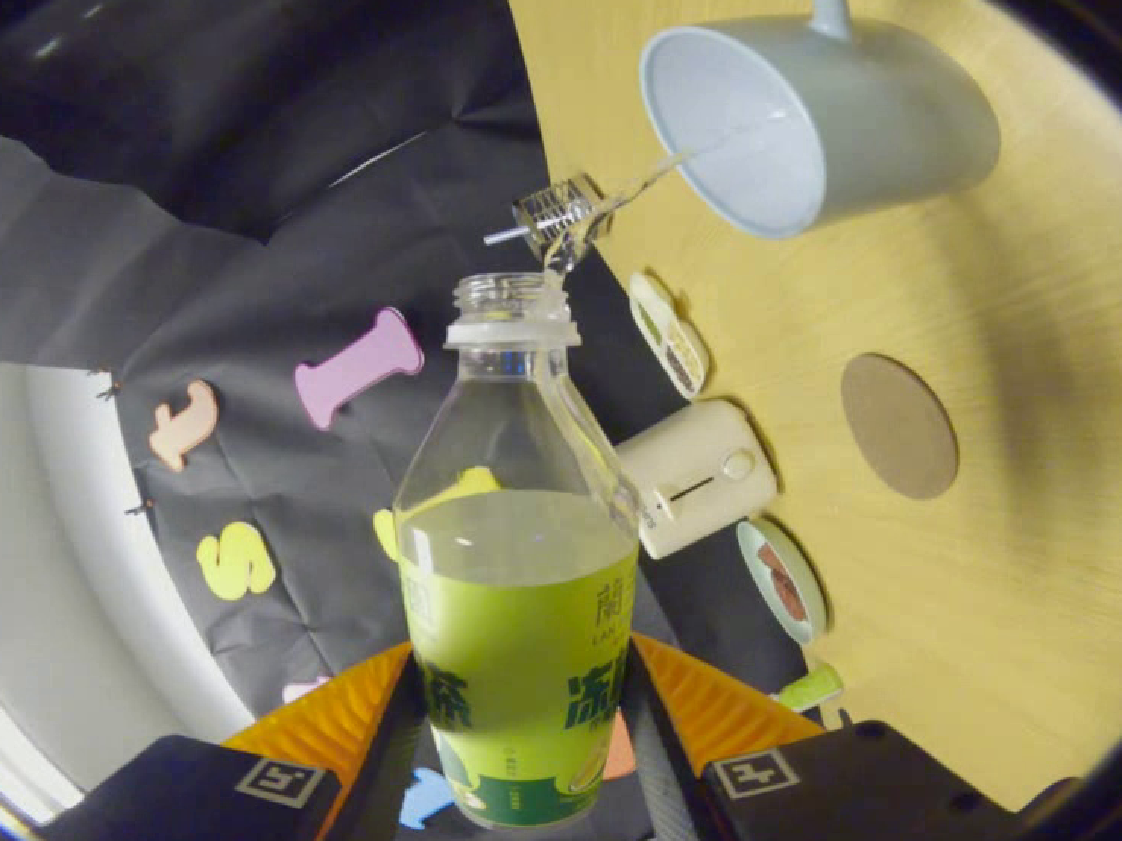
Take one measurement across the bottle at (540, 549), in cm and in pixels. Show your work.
Real size ≈ 5.4 cm
Endpoints: (398, 554), (636, 546)
Size in pixels = √((636 − 398)² + (554 − 546)²) = 238 px
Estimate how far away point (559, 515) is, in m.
0.100
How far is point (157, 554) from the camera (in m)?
1.086
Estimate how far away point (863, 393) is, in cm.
29.6
